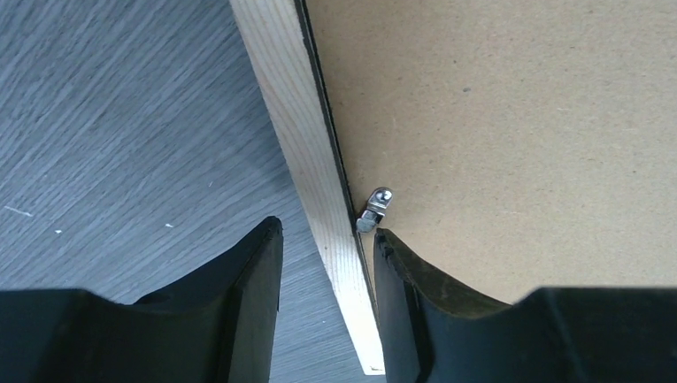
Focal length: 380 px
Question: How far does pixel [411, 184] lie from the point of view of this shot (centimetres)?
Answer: I'd say 13.7 centimetres.

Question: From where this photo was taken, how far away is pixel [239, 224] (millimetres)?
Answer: The camera is 172 millimetres from pixel [239, 224].

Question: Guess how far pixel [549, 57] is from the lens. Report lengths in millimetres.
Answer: 103 millimetres.

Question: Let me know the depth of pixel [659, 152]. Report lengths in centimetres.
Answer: Its depth is about 12.3 centimetres.

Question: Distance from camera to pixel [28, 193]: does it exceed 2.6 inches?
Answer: Yes.

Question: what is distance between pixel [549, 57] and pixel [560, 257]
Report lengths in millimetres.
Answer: About 95 millimetres apart.

